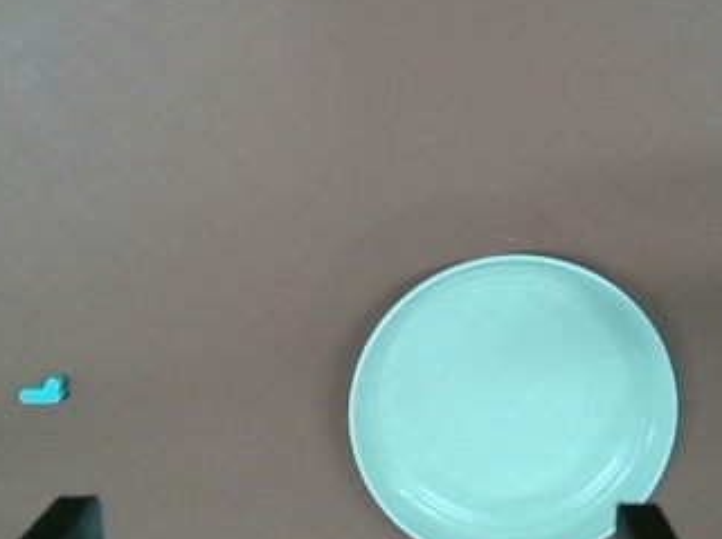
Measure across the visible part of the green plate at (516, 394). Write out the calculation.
Physical size: about 19.7 cm
Edges: (349, 412), (675, 412)
Size in the image = 675 - 349 = 326 px
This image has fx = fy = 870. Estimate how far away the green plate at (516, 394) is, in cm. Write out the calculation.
Distance = focal length * physical size / size in the image = 870 * 19.7 / 326 = 52.6 cm
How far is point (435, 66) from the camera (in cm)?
51.3
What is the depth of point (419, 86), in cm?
51.4
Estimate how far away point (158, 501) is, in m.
0.554
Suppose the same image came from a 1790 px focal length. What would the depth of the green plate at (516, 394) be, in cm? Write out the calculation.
Distance = focal length * physical size / size in the image = 1790 * 19.7 / 326 = 108.2 cm
